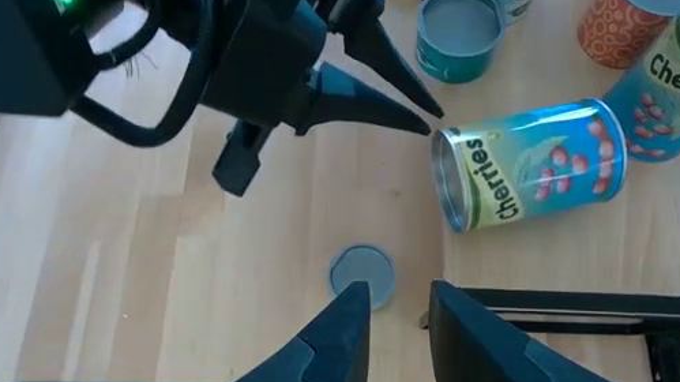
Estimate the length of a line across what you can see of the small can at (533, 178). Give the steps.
Real size ≈ 6.2 cm
Opposite edges: (519, 113), (541, 214)
Size in the image = √((541 - 519)² + (214 - 113)²) = 103 px
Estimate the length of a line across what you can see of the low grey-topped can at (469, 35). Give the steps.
Real size ≈ 6.1 cm
Opposite edges: (418, 32), (500, 37)
Size in the image = √((500 - 418)² + (37 - 32)²) = 82 px
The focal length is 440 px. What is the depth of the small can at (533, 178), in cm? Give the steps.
Distance from the camera = focal length · real size / size in the image = 440 · 6.2 / 103 = 26.5 cm
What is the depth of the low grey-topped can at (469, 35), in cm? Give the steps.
Distance from the camera = focal length · real size / size in the image = 440 · 6.1 / 82 = 32.7 cm
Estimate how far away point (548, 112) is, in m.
0.267
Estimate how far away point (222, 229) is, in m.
0.473
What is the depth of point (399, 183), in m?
0.483
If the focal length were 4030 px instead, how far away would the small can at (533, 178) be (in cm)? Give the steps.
Distance from the camera = focal length · real size / size in the image = 4030 · 6.2 / 103 = 242.6 cm
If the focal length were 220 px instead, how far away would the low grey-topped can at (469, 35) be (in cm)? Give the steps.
Distance from the camera = focal length · real size / size in the image = 220 · 6.1 / 82 = 16.4 cm
